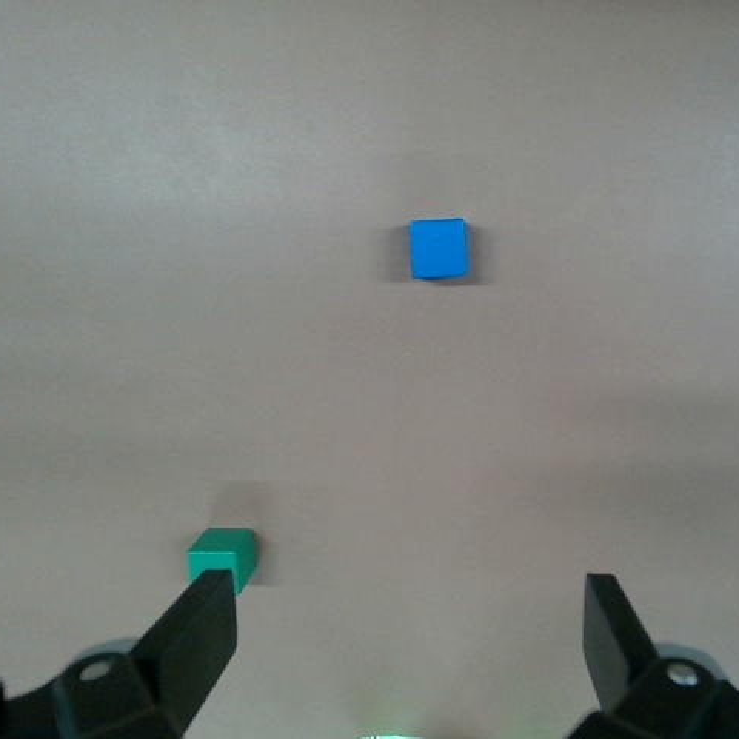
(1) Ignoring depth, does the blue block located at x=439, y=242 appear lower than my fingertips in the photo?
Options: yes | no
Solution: no
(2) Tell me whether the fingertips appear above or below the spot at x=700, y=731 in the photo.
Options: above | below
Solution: above
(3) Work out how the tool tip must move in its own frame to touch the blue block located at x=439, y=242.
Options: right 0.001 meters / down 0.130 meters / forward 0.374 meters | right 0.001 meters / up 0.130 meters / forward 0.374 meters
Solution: right 0.001 meters / up 0.130 meters / forward 0.374 meters
